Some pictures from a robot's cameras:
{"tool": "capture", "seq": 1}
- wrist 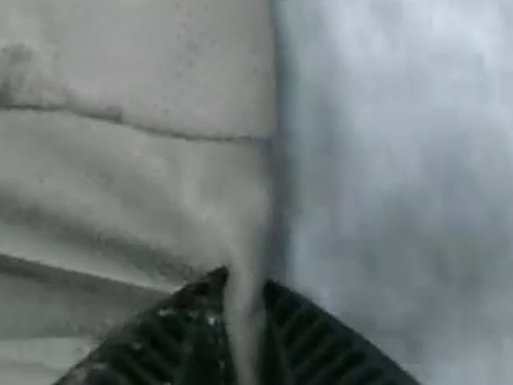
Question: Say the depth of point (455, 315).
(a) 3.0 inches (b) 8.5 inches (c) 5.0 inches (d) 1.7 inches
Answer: c

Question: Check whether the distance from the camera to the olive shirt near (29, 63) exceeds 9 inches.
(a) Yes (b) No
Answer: b

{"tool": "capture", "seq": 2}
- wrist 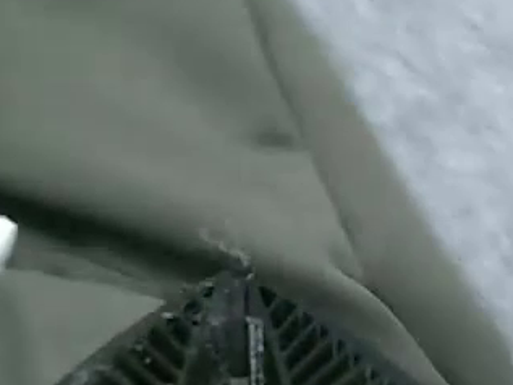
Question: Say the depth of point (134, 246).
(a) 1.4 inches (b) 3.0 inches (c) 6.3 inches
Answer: c

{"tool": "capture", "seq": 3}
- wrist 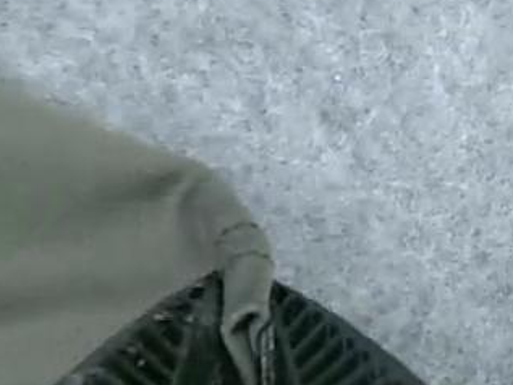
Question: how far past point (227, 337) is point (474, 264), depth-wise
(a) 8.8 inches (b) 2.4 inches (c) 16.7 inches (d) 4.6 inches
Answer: b

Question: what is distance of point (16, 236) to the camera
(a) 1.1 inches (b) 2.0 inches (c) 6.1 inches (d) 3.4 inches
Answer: c

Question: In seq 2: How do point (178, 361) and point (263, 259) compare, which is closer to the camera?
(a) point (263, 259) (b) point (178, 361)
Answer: b

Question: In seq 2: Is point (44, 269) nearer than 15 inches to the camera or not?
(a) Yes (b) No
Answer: a

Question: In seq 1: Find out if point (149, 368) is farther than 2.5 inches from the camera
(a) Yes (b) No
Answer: a

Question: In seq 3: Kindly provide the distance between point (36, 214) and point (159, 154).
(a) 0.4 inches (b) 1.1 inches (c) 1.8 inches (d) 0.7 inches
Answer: b

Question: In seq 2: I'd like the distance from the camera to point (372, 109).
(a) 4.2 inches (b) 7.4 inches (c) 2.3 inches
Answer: b

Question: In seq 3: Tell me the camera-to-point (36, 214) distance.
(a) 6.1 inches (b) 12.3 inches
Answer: a

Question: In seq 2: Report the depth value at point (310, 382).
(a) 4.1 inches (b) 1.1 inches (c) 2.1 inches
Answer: a

